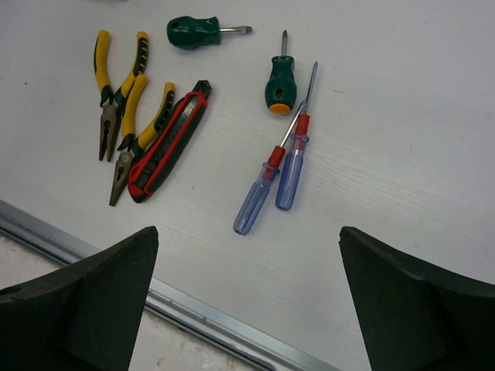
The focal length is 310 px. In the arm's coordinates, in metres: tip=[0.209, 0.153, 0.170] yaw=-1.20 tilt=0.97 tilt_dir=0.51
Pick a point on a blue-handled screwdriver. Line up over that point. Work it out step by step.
Blue-handled screwdriver: at (292, 165)
Going straight down, the gripper lands at: (282, 228)
Gap right in the image ≈ 0.013 m
Gap up in the image ≈ 0.065 m
Image right, in the arm's axes = (cos(yaw), sin(yaw)) = (cos(-1.20), sin(-1.20)) = (0.362, -0.932)
Image up, in the arm's axes = (-sin(yaw), cos(yaw)) = (0.932, 0.362)
Move = gap right × image right + gap up × image up = 0.013 × (0.362, -0.932) + 0.065 × (0.932, 0.362) = (0.065, 0.011) m
Target = tip + move = (0.209, 0.153) + (0.065, 0.011) = (0.274, 0.164) m
Length of the move = √(0.065² + 0.011²) = 0.066 m
Lined up to begin with (within 0.02 m)? 0.066 ≥ 0.02, so no
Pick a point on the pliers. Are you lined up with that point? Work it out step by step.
Pliers: at (112, 103)
Going straight down, the gripper lands at: (282, 228)
Gap right in the image ≈ -0.205 m
Gap up in the image ≈ 0.153 m
Image right, in the arm's axes = (cos(yaw), sin(yaw)) = (cos(-1.20), sin(-1.20)) = (0.362, -0.932)
Image up, in the arm's axes = (-sin(yaw), cos(yaw)) = (0.932, 0.362)
Move = gap right × image right + gap up × image up = -0.205 × (0.362, -0.932) + 0.153 × (0.932, 0.362) = (0.068, 0.246) m
Target = tip + move = (0.209, 0.153) + (0.068, 0.246) = (0.277, 0.399) m
Length of the move = √(0.068² + 0.246²) = 0.255 m
Lined up (within 0.02 m)? 0.255 ≥ 0.02, so no
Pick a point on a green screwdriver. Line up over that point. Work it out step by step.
Green screwdriver: at (188, 32)
Going straight down, the gripper lands at: (282, 228)
Gap right in the image ≈ -0.098 m
Gap up in the image ≈ 0.218 m
Image right, in the arm's axes = (cos(yaw), sin(yaw)) = (cos(-1.20), sin(-1.20)) = (0.362, -0.932)
Image up, in the arm's axes = (-sin(yaw), cos(yaw)) = (0.932, 0.362)
Move = gap right × image right + gap up × image up = -0.098 × (0.362, -0.932) + 0.218 × (0.932, 0.362) = (0.168, 0.170) m
Target = tip + move = (0.209, 0.153) + (0.168, 0.170) = (0.377, 0.323) m
Length of the move = √(0.168² + 0.170²) = 0.239 m
Lined up to begin with (within 0.02 m)? 0.239 ≥ 0.02, so no
